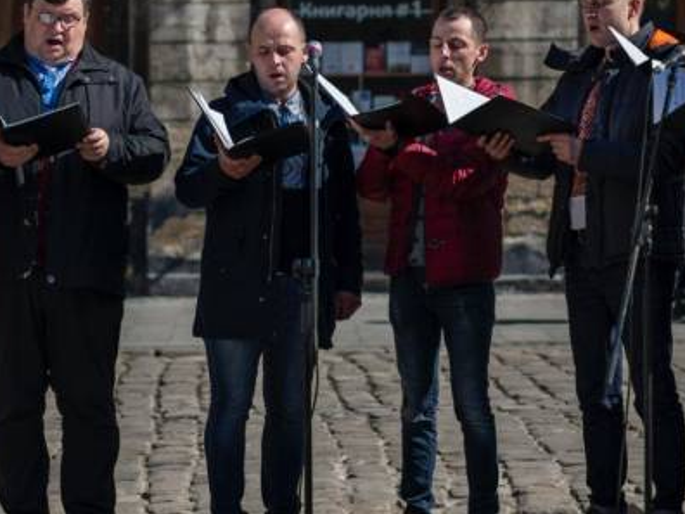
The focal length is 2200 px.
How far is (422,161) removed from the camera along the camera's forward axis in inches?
319

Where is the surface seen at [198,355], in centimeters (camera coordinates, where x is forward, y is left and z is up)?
(1528, 100, -69)

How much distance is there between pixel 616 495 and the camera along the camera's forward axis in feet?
25.3

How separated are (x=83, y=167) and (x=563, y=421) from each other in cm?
447

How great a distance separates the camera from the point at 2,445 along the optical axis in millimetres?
7966

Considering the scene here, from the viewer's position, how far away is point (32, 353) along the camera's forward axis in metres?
8.00

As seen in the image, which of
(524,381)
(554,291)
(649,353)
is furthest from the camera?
(554,291)

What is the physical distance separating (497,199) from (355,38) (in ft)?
39.7

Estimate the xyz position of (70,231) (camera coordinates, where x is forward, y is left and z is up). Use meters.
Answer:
(7.91, 0.98, 0.09)

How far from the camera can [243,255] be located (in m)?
8.00

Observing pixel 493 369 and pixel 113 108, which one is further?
pixel 493 369

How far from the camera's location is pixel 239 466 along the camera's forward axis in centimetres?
804

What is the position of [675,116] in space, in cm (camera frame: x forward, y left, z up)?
(681, -102, 43)

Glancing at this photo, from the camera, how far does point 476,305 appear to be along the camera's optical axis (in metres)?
8.05

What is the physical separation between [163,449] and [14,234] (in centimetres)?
311

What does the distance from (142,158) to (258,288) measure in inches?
24.9

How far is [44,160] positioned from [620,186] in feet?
6.74

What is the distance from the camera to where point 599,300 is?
7.87 meters

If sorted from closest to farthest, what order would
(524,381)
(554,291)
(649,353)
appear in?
(649,353)
(524,381)
(554,291)

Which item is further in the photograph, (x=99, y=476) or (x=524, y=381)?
(x=524, y=381)

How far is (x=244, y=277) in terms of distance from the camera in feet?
26.3

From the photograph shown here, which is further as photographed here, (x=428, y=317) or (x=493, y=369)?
(x=493, y=369)

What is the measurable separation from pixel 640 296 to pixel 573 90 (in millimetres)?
876
